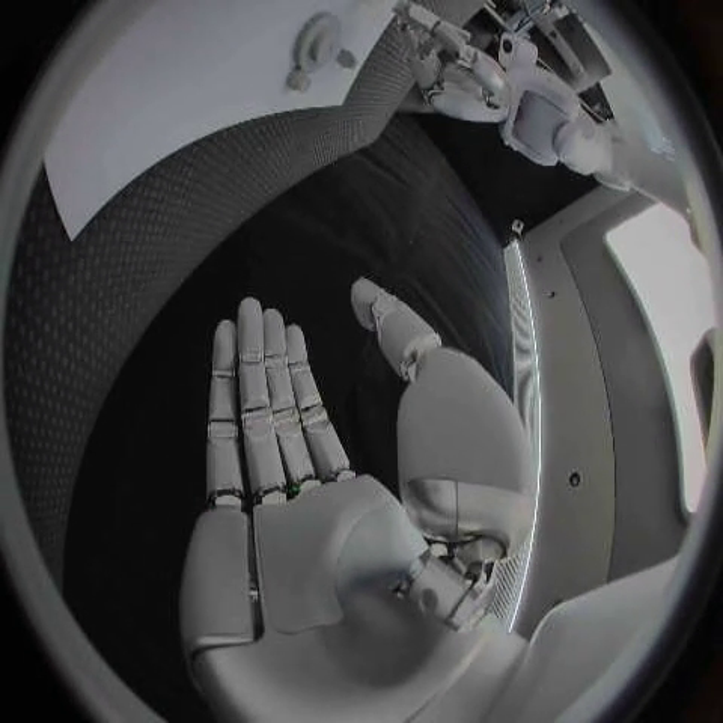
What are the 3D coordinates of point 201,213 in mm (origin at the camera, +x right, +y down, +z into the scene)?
(-180, -138, 173)

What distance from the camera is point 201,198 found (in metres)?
0.158

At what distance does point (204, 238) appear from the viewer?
20.8cm

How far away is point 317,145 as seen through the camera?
0.309 meters

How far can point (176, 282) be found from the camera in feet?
0.661

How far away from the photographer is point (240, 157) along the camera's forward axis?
0.170 meters

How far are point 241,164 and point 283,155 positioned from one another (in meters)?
0.096

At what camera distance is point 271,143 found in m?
0.201

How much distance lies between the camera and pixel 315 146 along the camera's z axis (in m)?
0.308

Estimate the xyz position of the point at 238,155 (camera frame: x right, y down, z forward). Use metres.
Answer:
(-0.135, -0.189, 0.166)

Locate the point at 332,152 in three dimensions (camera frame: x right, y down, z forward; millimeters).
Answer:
(-57, -403, 393)

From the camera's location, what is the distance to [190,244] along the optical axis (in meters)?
0.188

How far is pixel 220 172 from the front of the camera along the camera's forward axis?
0.523 ft
